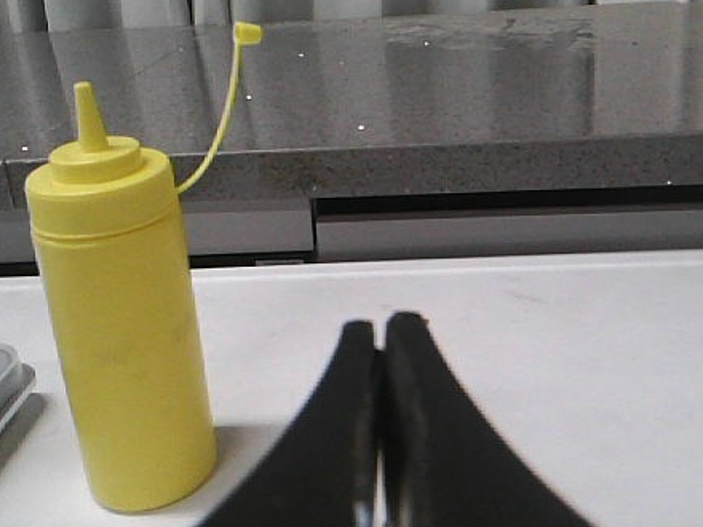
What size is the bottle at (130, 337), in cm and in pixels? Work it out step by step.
Actual size ≈ 20.2 cm
Edge pixels: (76, 83), (166, 503)
Apparent size = √((166 - 76)² + (503 - 83)²) = 430 px
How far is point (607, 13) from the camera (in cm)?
106.3
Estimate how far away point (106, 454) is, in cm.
36.7
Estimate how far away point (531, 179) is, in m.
0.578
